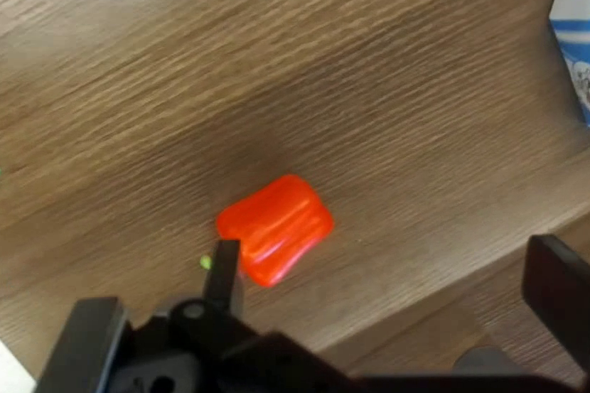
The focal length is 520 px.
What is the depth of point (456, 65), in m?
0.32
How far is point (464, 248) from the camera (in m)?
0.36
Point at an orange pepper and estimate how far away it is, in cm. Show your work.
Location: (281, 220)
Opposite edges: (253, 193), (298, 258)
Apparent size = sqrt((298 - 253)^2 + (258 - 193)^2) = 79 px
Actual size: about 4.3 cm
Distance = focal length * actual size / apparent size = 520 * 4.3 / 79 = 28.3 cm
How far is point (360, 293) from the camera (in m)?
0.35
